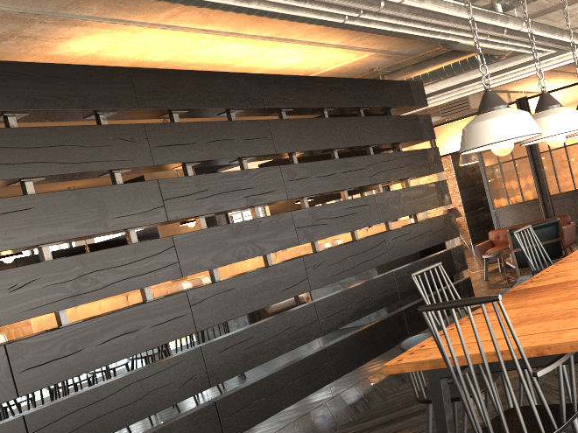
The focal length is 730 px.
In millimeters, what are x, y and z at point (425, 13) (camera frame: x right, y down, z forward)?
(975, -1480, 5223)

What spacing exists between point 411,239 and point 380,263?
647 millimetres

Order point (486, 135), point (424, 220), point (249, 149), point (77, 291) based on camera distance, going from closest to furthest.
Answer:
1. point (486, 135)
2. point (77, 291)
3. point (249, 149)
4. point (424, 220)

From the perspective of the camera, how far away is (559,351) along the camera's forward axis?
2.47 metres

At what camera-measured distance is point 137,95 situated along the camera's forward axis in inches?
207

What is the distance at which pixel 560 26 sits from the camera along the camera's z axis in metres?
8.45

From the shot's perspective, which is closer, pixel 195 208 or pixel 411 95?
pixel 195 208

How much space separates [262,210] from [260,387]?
1223 cm

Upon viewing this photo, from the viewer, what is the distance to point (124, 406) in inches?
186

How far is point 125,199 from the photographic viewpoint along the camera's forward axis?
198 inches

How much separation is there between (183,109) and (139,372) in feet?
6.16

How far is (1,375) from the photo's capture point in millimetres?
4263

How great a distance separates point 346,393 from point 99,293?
2342 millimetres

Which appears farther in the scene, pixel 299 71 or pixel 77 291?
pixel 299 71

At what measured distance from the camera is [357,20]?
5096 millimetres

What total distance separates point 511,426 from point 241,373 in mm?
2946

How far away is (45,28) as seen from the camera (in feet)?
17.4

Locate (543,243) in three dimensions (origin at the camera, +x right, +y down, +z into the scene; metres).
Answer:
(3.23, 0.35, 8.93)

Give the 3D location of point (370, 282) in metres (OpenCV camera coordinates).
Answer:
(0.75, 0.61, 6.74)

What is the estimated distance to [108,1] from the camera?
16.4 feet

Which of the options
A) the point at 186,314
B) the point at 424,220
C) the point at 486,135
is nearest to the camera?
the point at 486,135

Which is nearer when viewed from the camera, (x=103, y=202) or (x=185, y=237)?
(x=103, y=202)

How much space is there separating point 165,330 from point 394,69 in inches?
206
